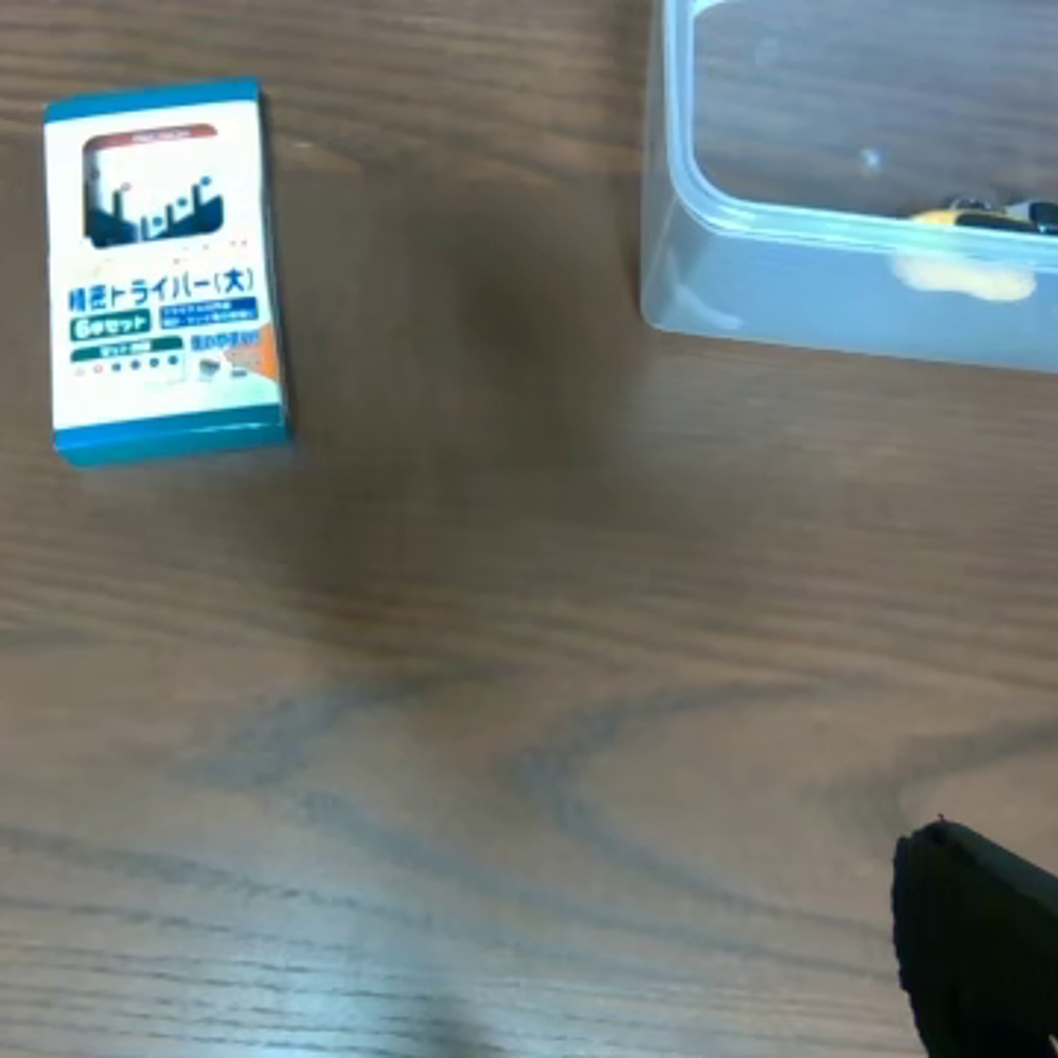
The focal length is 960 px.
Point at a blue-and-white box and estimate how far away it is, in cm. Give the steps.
Pixel: (163, 254)
Opposite edges: (52, 282), (272, 263)
Apparent span = sqrt((272 - 52)^2 + (282 - 263)^2) = 221 px
Physical span ≈ 7.6 cm
Distance from the camera = focal length * physical span / apparent span = 960 * 7.6 / 221 = 33.0 cm
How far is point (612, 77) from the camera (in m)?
0.369
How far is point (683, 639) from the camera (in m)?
0.319
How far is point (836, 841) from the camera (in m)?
0.304
